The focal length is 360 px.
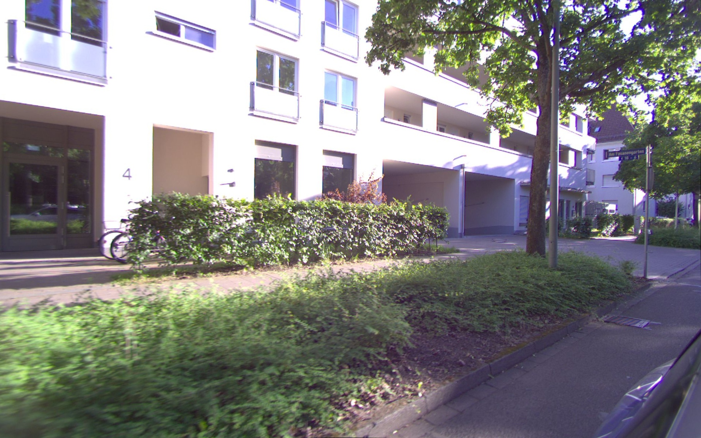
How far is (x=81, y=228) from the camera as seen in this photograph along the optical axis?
13654 millimetres

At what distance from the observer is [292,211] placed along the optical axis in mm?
8286

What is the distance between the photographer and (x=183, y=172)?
12860 mm

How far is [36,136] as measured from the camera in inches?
411

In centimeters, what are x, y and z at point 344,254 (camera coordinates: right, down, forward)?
(-5, 110, 1049)

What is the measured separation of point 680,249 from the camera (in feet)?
53.2

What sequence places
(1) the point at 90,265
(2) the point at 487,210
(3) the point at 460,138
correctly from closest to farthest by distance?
(1) the point at 90,265 < (3) the point at 460,138 < (2) the point at 487,210

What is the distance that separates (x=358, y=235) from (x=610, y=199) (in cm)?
4738

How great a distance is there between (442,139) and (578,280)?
1344 cm

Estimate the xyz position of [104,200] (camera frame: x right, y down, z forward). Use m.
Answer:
(-6.30, -0.35, 9.49)

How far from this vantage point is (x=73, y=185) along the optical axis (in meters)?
11.0

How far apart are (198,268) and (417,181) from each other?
16391 mm

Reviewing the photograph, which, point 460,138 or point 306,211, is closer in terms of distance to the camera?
point 306,211

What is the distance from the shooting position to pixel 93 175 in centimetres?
1128

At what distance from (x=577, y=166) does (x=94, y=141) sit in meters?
33.6

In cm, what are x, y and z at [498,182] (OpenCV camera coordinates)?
(1049, -215, 2489)

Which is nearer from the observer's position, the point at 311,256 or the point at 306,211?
the point at 306,211

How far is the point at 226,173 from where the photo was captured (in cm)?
1156

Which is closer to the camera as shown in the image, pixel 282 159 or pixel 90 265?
pixel 90 265

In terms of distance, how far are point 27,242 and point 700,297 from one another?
16092 mm

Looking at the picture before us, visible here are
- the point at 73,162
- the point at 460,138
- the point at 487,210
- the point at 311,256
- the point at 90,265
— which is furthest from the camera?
the point at 487,210

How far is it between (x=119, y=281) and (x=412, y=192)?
18.3 m

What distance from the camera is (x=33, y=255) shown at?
933 centimetres
